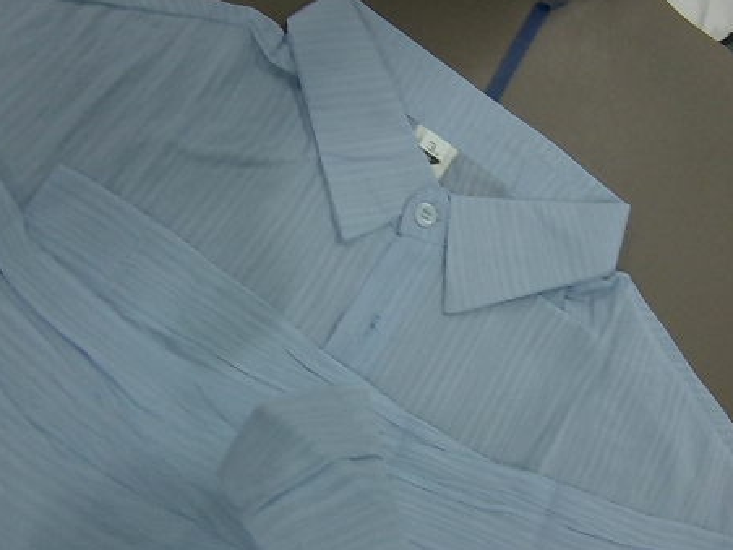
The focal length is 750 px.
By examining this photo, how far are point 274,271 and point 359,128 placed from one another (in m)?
0.088

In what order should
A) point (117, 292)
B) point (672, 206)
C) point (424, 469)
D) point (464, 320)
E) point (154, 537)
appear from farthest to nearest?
1. point (672, 206)
2. point (464, 320)
3. point (424, 469)
4. point (117, 292)
5. point (154, 537)

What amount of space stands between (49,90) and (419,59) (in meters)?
0.187

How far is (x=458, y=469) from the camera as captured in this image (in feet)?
1.204

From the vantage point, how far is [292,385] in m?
0.352

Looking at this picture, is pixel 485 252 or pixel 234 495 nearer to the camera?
pixel 234 495

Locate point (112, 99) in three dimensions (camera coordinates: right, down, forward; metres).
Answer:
(-0.119, -0.082, 0.360)

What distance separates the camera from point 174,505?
1.058 ft

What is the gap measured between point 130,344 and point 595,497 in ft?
0.803

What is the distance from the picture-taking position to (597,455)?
0.393 m

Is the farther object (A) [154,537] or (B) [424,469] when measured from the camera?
(B) [424,469]

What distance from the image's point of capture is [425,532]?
0.355 meters

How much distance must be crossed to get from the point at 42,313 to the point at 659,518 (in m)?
0.324

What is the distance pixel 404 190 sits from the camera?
0.393 m

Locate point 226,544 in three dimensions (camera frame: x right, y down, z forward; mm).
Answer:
(-61, 117, 323)

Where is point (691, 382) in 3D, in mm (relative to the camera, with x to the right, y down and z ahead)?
(183, 60, 420)

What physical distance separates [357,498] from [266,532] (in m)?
0.026

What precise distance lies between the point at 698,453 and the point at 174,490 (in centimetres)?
28.0

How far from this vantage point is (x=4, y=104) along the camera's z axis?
34.5cm

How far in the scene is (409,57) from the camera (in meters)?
0.413

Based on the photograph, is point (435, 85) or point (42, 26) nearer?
point (42, 26)

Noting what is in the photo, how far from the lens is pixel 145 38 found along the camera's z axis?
0.372 meters

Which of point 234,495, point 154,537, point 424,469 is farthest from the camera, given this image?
point 424,469
